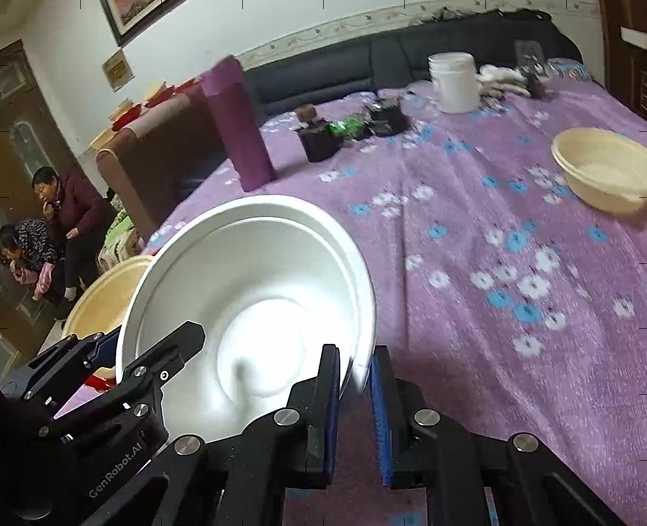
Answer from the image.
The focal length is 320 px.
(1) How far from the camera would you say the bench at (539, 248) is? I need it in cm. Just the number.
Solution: 23.6
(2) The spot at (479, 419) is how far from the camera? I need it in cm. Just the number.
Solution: 17.4
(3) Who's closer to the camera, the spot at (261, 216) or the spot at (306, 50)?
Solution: spot at (261, 216)
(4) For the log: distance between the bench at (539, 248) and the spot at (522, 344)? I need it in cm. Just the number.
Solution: 9.2
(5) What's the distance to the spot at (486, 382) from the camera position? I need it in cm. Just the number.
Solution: 19.1
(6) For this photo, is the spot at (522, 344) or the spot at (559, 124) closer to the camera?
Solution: spot at (522, 344)
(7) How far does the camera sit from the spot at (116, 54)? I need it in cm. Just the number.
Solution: 175.2
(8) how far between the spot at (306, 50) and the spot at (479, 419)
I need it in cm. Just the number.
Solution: 192.4
